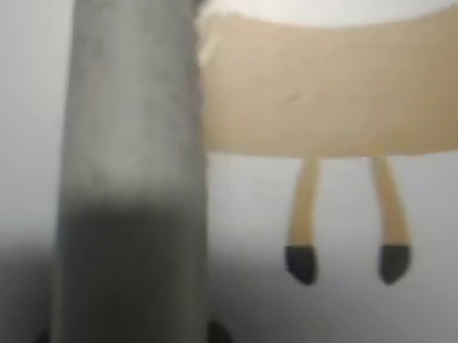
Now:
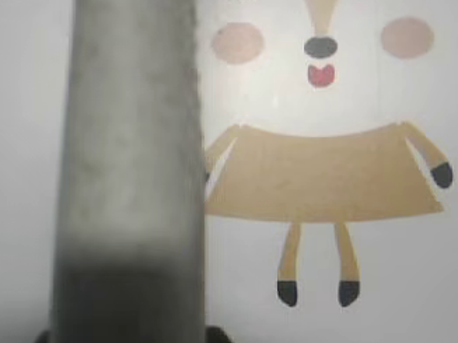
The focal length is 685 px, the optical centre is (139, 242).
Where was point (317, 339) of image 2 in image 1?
[342, 331]
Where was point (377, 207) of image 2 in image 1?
[434, 133]
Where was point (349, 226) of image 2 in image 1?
[393, 161]
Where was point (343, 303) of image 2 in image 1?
[387, 278]
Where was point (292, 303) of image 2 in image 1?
[308, 279]
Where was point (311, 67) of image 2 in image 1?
out of view
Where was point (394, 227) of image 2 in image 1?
out of view
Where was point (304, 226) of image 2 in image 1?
[324, 163]
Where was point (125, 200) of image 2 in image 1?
moved
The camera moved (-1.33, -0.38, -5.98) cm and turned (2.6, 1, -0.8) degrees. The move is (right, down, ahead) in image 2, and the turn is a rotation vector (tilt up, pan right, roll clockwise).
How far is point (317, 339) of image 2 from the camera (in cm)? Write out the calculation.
Same point in image 1: (342, 331)
Lens distortion: small
Corrected for the turn = (342, 331) rotated by (-2.6, -1, 0.8) degrees = (329, 365)
Disparity in y = 365 - 339 = 26 px
Pixels from centre = 365 - 242 = 123 px
Depth = (focal length * move down - pixels from centre * move ahead) / disparity = (685 * (-0.38) - 123 * (-5.98)) / 26 = (-260.3 - (-735.54)) / 26 = 475.24 / 26 = 18.3 cm
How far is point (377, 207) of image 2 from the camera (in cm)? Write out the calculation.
Same point in image 1: (434, 133)
Lens distortion: small
Corrected for the turn = (434, 133) rotated by (-2.6, -1, 0.8) degrees = (419, 169)
Disparity in x = 419 - 377 = 42 px
Pixels from centre = 419 - 139 = 280 px
Depth = (focal length * move right - pixels from centre * move ahead) / disparity = (685 * (-1.33) - 280 * (-5.98)) / 42 = (-911.05 - (-1674.4)) / 42 = 763.35 / 42 = 18.2 cm
